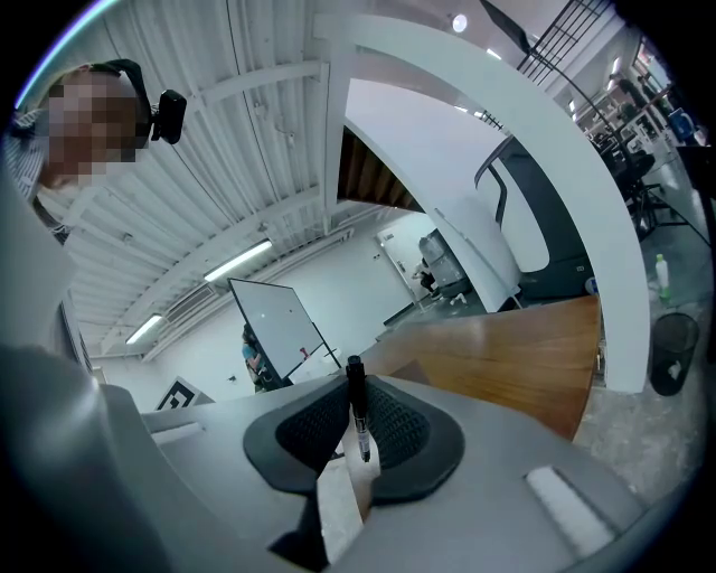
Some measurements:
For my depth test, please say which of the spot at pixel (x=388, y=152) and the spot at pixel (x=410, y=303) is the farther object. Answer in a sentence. For the spot at pixel (x=388, y=152) versus the spot at pixel (x=410, y=303), the deeper object is the spot at pixel (x=410, y=303).
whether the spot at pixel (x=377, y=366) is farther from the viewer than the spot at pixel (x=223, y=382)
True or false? false
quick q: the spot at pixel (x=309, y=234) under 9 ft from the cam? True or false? false
